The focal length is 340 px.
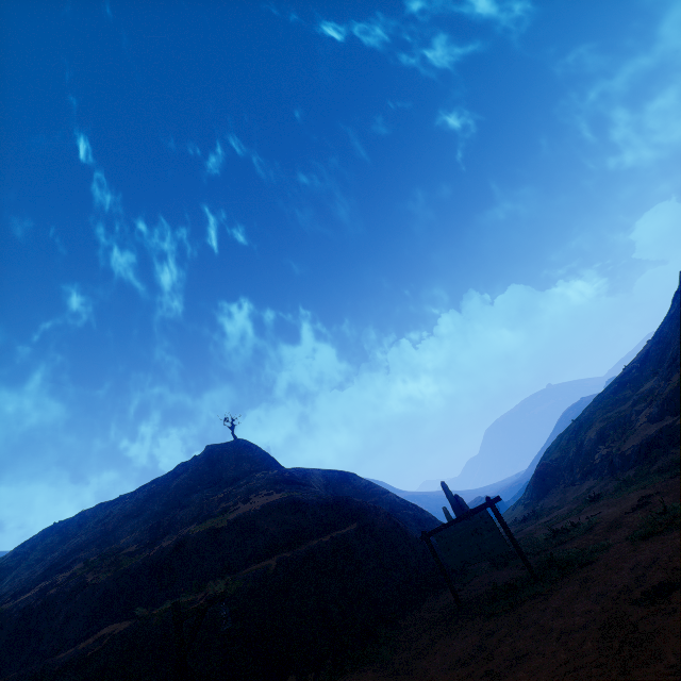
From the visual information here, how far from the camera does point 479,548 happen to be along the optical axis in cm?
1025

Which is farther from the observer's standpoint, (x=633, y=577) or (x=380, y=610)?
(x=380, y=610)

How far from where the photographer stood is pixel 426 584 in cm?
1434

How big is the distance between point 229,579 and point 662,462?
72.6 ft

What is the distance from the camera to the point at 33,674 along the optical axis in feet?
36.3

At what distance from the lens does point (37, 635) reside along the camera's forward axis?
16.0m

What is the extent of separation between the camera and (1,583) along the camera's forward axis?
33.7 meters

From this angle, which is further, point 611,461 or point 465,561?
point 611,461

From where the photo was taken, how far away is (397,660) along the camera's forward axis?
8.64m

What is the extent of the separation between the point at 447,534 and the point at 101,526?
116 feet

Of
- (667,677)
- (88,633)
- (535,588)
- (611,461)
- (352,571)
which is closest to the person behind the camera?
(667,677)

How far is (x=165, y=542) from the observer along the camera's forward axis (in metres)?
21.2

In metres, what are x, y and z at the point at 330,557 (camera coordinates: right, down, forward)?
(-0.41, 8.80, 13.84)

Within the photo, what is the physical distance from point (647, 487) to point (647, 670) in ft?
50.4

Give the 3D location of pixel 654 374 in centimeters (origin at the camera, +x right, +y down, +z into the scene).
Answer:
(2815, 300, 3048)

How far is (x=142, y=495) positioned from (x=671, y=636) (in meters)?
43.4

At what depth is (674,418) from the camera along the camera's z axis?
64.8 ft

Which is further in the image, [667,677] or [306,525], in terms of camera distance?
[306,525]

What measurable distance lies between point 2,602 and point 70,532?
17.1 m

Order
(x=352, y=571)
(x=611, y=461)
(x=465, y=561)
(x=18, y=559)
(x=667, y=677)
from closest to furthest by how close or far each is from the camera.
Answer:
1. (x=667, y=677)
2. (x=465, y=561)
3. (x=352, y=571)
4. (x=611, y=461)
5. (x=18, y=559)

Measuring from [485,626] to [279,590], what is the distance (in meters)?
7.24

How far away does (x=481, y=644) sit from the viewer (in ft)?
22.9

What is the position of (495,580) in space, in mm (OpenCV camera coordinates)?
(5353, 8297, 11773)
